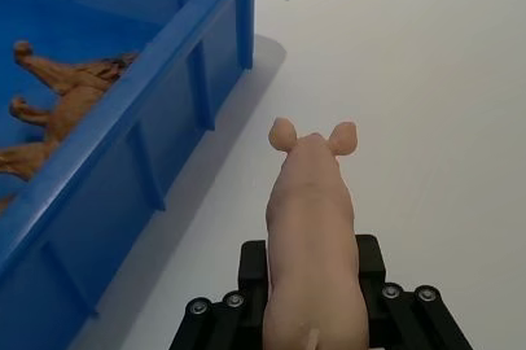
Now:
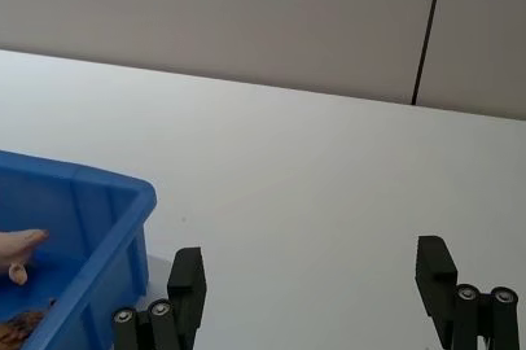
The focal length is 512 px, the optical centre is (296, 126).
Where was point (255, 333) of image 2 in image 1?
[380, 119]
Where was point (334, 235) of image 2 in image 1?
[465, 31]
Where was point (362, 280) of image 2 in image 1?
[501, 78]
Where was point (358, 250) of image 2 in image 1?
[494, 48]
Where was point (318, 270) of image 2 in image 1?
[448, 63]
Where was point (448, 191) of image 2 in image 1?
out of view
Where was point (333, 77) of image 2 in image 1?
out of view
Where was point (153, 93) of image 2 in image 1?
out of view
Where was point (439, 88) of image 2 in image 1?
out of view
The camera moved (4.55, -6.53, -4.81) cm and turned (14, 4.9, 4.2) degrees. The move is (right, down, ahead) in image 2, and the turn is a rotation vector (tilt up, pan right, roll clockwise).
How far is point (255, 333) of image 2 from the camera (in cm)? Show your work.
Same point in image 1: (380, 119)
Lens distortion: small
Without the rotation = (380, 119) rotated by (-14, -4.9, -4.2) degrees = (341, 241)
Parallax in y = 241 − 333 = -92 px
Pixels from centre = 241 − 126 = 115 px
Depth = (focal length × move down − pixels from centre × move ahead) / parallax = (512 × (-6.53) − 115 × (-4.81)) / (-92) = (-3343.36 − (-553.15)) / (-92) = -2790.21 / (-92) = 30.3 cm
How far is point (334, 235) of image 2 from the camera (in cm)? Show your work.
Same point in image 1: (465, 31)
Lens distortion: small
Without the rotation = (465, 31) rotated by (-14, -4.9, -4.2) degrees = (413, 148)
Parallax in y = 148 − 235 = -87 px
Pixels from centre = 148 − 126 = 22 px
Depth = (focal length × move down − pixels from centre × move ahead) / parallax = (512 × (-6.53) − 22 × (-4.81)) / (-87) = (-3343.36 − (-105.82)) / (-87) = -3237.54 / (-87) = 37.2 cm
